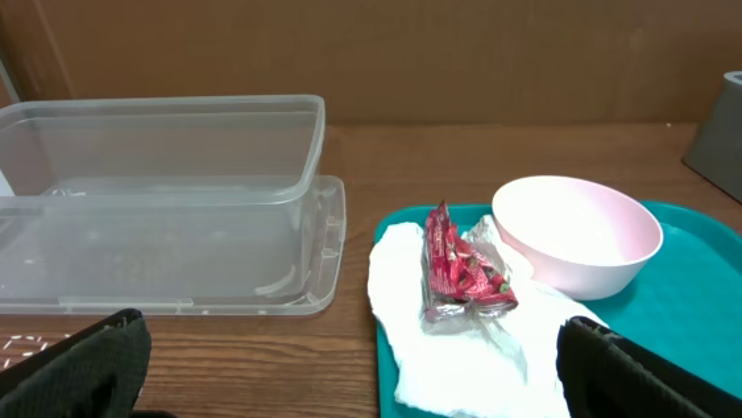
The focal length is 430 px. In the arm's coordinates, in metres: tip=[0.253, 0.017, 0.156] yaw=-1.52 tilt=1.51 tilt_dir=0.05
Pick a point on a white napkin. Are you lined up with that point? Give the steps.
White napkin: at (479, 372)
Going straight down, the gripper lands: below the picture
Offset right in the picture ≈ 0.072 m
Offset up in the picture ≈ 0.098 m
Picture right, in the arm's axes = (cos(yaw), sin(yaw)) = (cos(-1.52), sin(-1.52)) = (0.051, -0.999)
Picture up, in the arm's axes = (-sin(yaw), cos(yaw)) = (0.999, 0.051)
Move = offset right × picture right + offset up × picture up = 0.072 × (0.051, -0.999) + 0.098 × (0.999, 0.051) = (0.102, -0.067) m
Target = tip + move = (0.253, 0.017) + (0.102, -0.067) = (0.355, -0.050) m
Distance to move = √(0.102² + (-0.067)²) = 0.122 m
Lined up (within 0.02 m)? 0.122 ≥ 0.02, so no
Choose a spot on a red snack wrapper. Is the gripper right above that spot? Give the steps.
Red snack wrapper: at (467, 288)
Going straight down, the gripper lands: below the picture
Offset right in the picture ≈ 0.075 m
Offset up in the picture ≈ 0.155 m
Picture right, in the arm's axes = (cos(yaw), sin(yaw)) = (cos(-1.52), sin(-1.52)) = (0.051, -0.999)
Picture up, in the arm's axes = (-sin(yaw), cos(yaw)) = (0.999, 0.051)
Move = offset right × picture right + offset up × picture up = 0.075 × (0.051, -0.999) + 0.155 × (0.999, 0.051) = (0.159, -0.067) m
Target = tip + move = (0.253, 0.017) + (0.159, -0.067) = (0.412, -0.050) m
Distance to move = √(0.159² + (-0.067)²) = 0.173 m
Lined up (within 0.02 m)? 0.173 ≥ 0.02, so no
